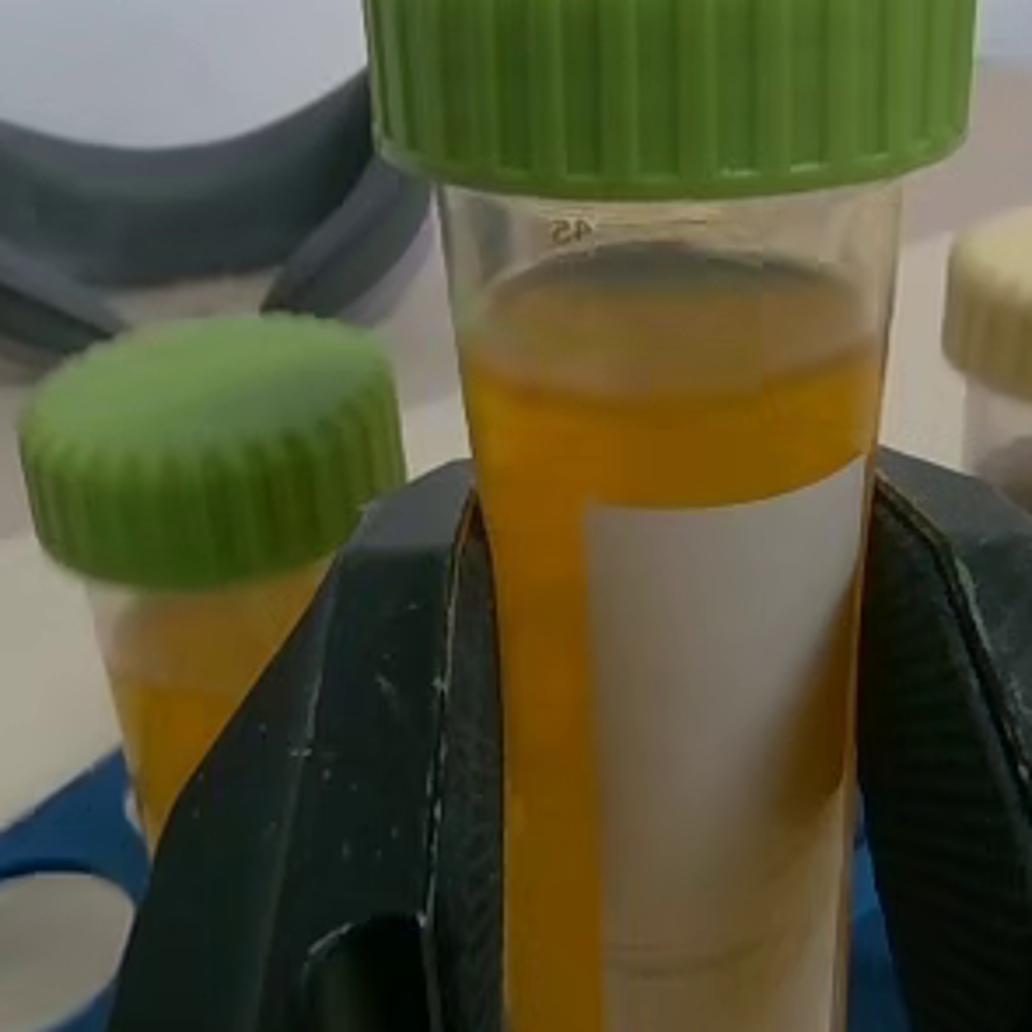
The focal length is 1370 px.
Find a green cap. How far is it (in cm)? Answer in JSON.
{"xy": [613, 43], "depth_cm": 6.9}
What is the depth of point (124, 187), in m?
0.502
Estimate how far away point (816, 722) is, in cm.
8.8
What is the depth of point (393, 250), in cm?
46.9
